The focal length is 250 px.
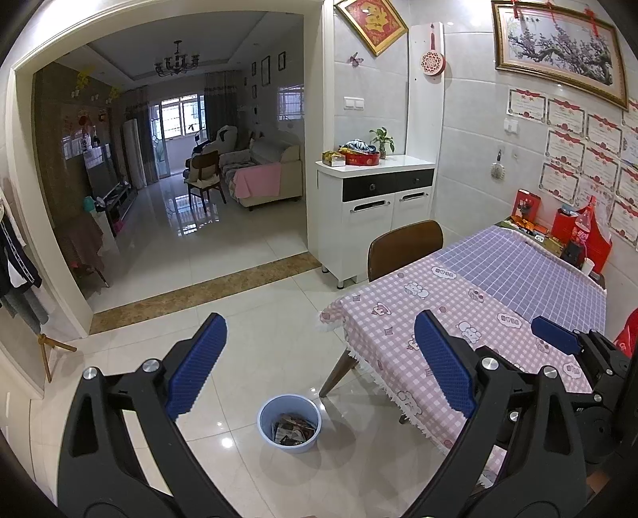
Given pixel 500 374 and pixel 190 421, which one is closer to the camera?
pixel 500 374

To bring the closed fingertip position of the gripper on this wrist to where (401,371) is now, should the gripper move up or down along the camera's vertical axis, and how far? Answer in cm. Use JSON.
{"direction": "down", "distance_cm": 25.0}

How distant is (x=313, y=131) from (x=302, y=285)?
114.9cm

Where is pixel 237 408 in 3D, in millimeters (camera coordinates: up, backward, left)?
(-821, -987, 420)

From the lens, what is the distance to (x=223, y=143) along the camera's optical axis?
192.60 inches

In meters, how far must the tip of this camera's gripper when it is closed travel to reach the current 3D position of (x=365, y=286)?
0.632

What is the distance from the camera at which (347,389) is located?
1109 mm

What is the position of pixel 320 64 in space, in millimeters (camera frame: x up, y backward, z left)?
(1192, -1305, 1)

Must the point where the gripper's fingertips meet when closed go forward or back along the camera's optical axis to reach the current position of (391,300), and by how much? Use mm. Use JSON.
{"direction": "forward", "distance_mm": 557}

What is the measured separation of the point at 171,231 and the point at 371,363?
9.713 ft

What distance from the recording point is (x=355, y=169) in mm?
1389

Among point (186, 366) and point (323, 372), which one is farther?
point (323, 372)

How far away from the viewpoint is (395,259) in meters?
0.875

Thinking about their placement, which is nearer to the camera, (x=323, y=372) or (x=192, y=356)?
(x=192, y=356)

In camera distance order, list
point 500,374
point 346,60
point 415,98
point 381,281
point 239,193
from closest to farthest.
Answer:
point 500,374 → point 381,281 → point 346,60 → point 415,98 → point 239,193

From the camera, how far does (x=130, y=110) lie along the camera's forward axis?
3.827m

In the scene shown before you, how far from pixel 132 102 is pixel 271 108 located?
377.0cm

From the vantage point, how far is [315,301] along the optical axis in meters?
1.708

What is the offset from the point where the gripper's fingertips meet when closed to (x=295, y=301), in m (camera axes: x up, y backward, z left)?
(-0.365, -1.570, 0.178)

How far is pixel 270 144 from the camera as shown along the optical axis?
3.547 meters

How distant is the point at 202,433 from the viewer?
2.717 ft

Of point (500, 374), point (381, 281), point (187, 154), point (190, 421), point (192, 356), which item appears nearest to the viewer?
point (500, 374)

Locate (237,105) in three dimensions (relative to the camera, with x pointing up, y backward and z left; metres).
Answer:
(3.526, -5.249, 2.085)

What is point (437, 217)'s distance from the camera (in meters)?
1.889

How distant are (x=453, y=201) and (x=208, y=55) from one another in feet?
16.167

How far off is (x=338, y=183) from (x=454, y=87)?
1.178m

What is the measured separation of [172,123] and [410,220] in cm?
582.0
